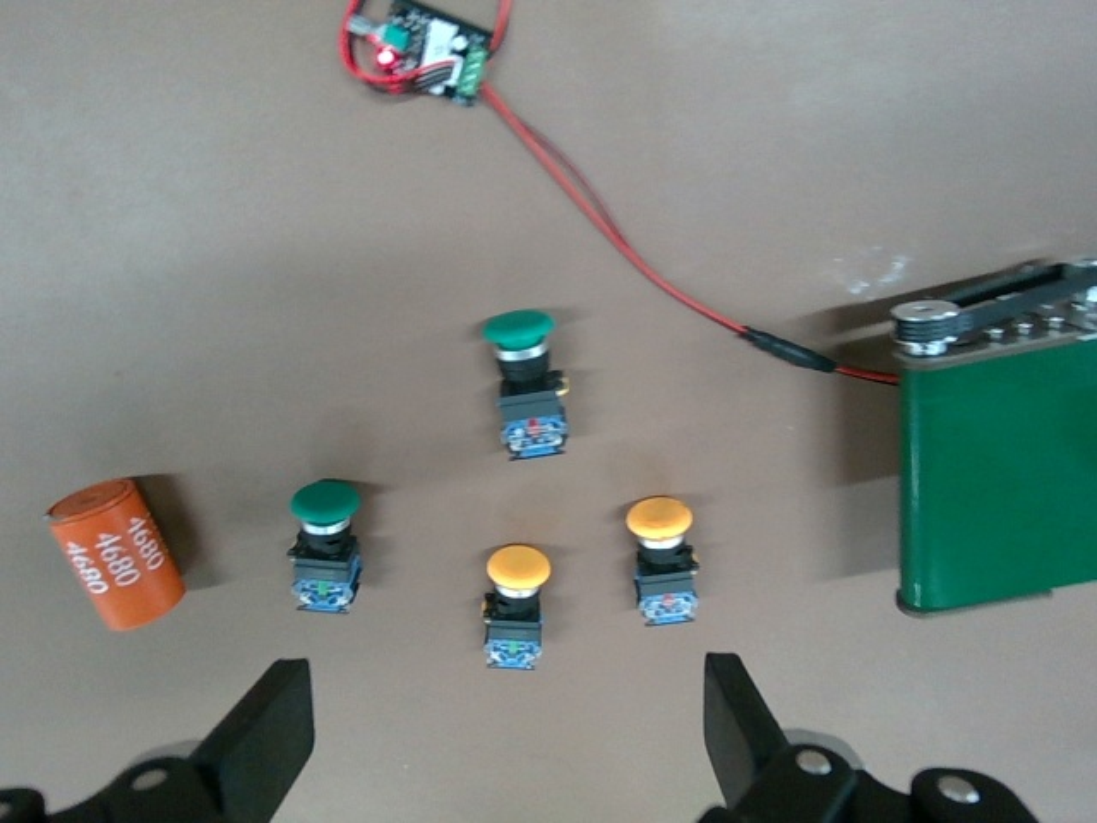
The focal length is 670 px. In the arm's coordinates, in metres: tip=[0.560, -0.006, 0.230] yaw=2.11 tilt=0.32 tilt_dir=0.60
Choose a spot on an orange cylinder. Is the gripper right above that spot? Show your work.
Orange cylinder: pixel (115, 552)
Going straight down, the gripper lands at: (524, 381)
Error right in the picture ≈ -0.237 m
Error up in the picture ≈ -0.092 m
Picture right, in the arm's axes = (cos(yaw), sin(yaw)) = (cos(2.11), sin(2.11)) = (-0.513, 0.858)
Picture up, in the arm's axes = (-sin(yaw), cos(yaw)) = (-0.858, -0.513)
Move = error right × picture right + error up × picture up = -0.237 × (-0.513, 0.858) + (-0.092) × (-0.858, -0.513) = (0.201, -0.156) m
Target = tip + move = (0.560, -0.006) + (0.201, -0.156) = (0.761, -0.162) m
Distance to move = √(0.201² + (-0.156)²) = 0.254 m
Lined up (within 0.02 m)? 0.254 ≥ 0.02, so no
